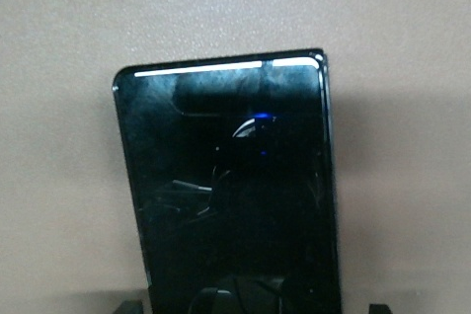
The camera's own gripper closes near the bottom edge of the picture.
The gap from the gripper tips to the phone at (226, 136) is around 8 centimeters.
